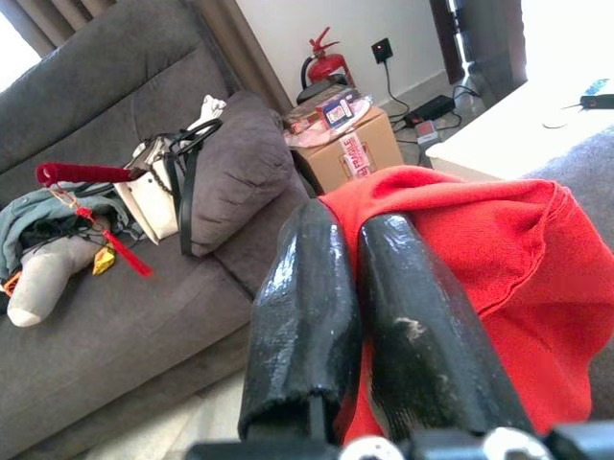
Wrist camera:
Between the red fabric at pixel (499,241) and the spot at pixel (534,156), how far is it? In m, please.
=> 0.66 m
Does the spot at pixel (242,413) appear deeper in the image than the spot at pixel (398,191)? (yes/no)
=> no
Taking the spot at pixel (508,225) as the reference, how far behind it is the spot at pixel (534,156) in depth? In m, please.
=> 0.56 m
What is the distance between the camera and the spot at pixel (383,143)? In m, please.
=> 0.93 m
